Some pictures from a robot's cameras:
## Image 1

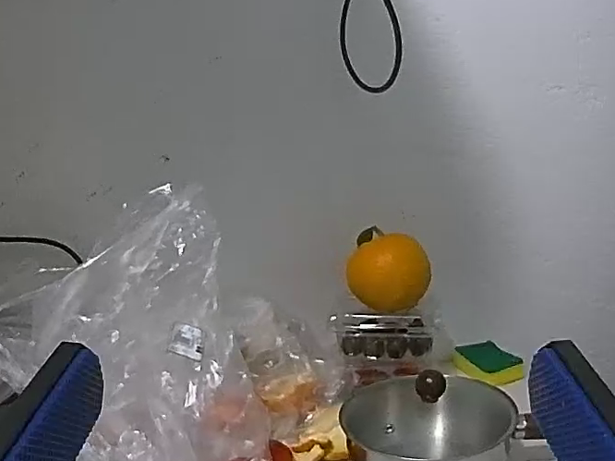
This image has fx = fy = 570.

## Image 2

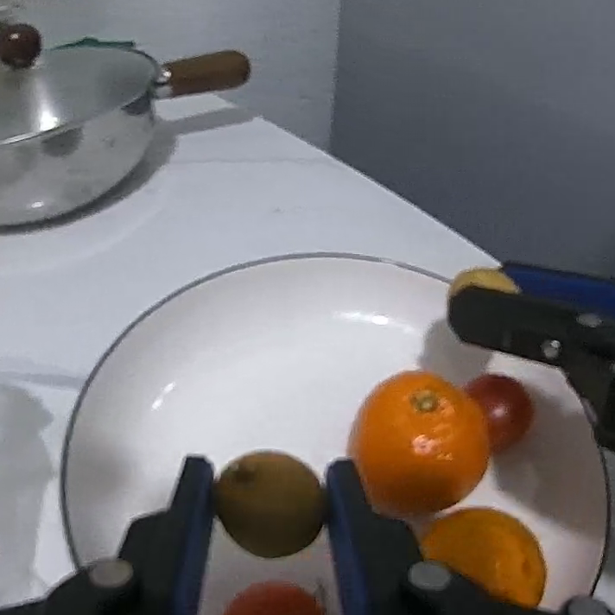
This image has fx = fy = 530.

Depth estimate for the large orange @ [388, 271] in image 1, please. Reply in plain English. Looking through the camera, the large orange @ [388, 271] in image 1 is about 61.9 centimeters away.
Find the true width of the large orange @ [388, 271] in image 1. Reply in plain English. To fit around the large orange @ [388, 271] in image 1, the fingers should spread 10.0 centimeters.
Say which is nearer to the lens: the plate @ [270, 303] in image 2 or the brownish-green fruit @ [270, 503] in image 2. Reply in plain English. Checking the plate @ [270, 303] in image 2 against the brownish-green fruit @ [270, 503] in image 2, the one with less depth is the brownish-green fruit.
